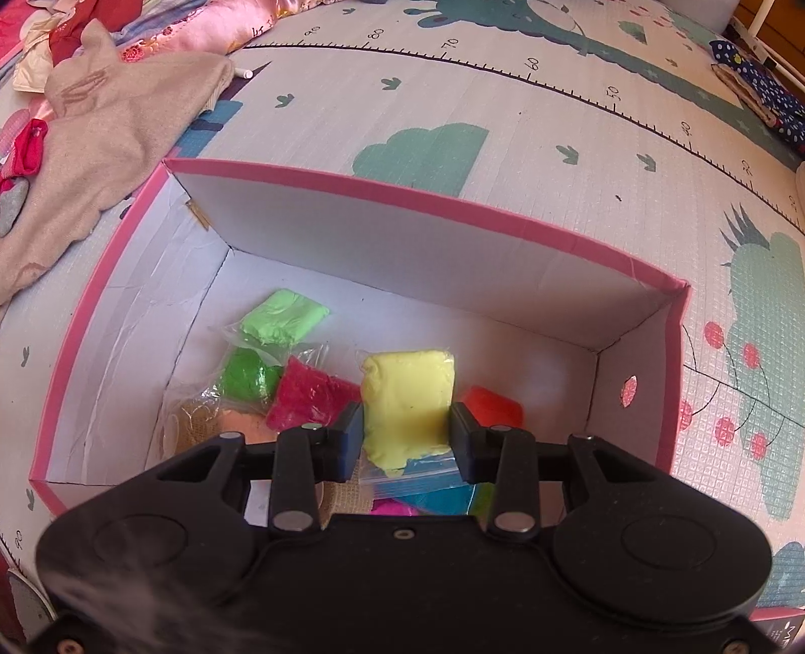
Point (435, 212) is 10 cm above the floor.
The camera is 23 cm above the floor.
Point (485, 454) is 13 cm above the floor.
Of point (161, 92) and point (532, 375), point (532, 375) is lower.
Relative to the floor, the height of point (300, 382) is 3 cm.
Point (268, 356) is 3 cm above the floor.
